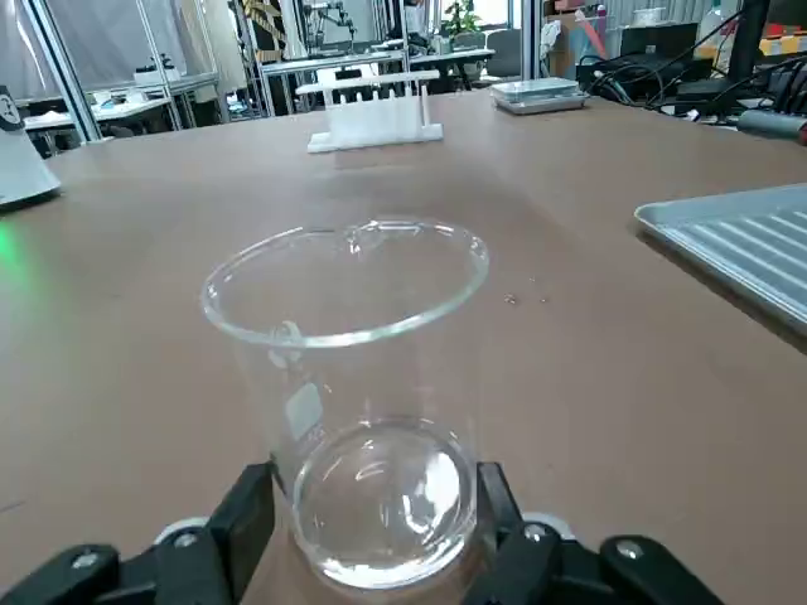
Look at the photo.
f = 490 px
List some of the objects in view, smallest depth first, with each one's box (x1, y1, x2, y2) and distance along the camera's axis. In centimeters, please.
1. gray plastic tray: [636, 184, 807, 335], 33.5 cm
2. white plastic object: [296, 71, 443, 153], 78.6 cm
3. gray plastic tray: [493, 93, 588, 115], 88.7 cm
4. clear plastic container: [491, 77, 580, 102], 92.5 cm

